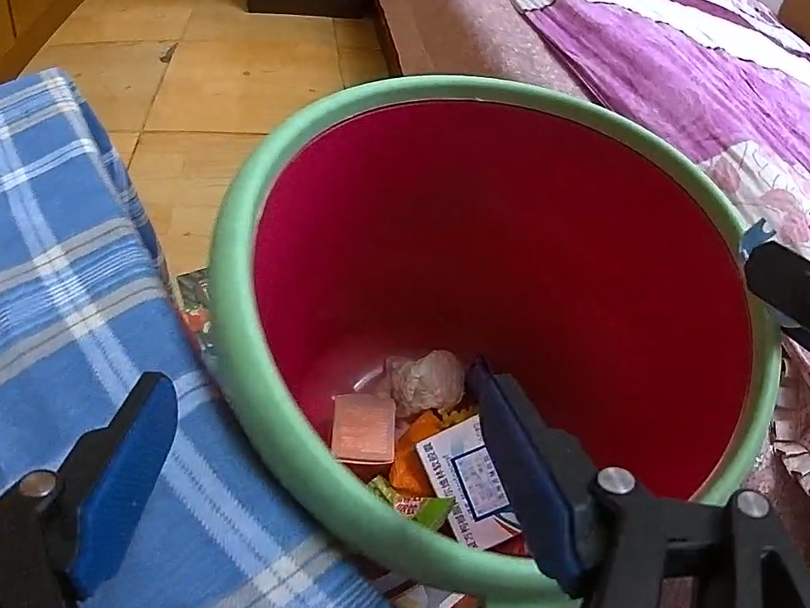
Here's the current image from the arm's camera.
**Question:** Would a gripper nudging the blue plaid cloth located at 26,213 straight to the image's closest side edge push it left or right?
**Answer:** Left

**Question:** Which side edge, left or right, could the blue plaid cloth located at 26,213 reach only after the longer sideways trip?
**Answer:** Right

